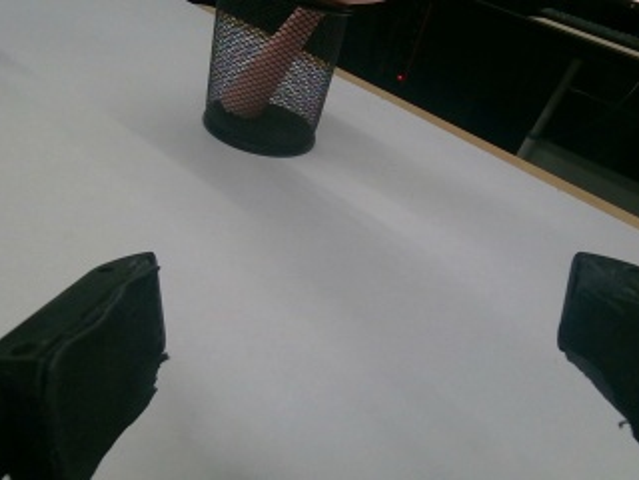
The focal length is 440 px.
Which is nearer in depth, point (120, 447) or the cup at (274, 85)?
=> Point (120, 447).
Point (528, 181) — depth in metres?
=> 0.387 metres.
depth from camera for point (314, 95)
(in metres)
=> 0.285 metres.
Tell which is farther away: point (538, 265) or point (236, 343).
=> Point (538, 265).
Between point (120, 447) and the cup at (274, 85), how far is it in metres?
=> 0.214 metres.
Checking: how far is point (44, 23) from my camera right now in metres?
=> 0.384 metres.
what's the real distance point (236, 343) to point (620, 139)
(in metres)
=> 1.718 metres.
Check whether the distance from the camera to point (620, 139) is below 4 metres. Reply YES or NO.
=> YES.
